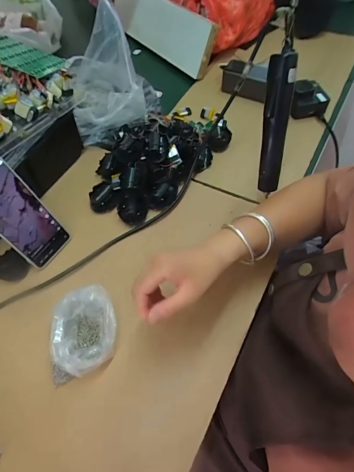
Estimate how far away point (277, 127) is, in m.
0.451
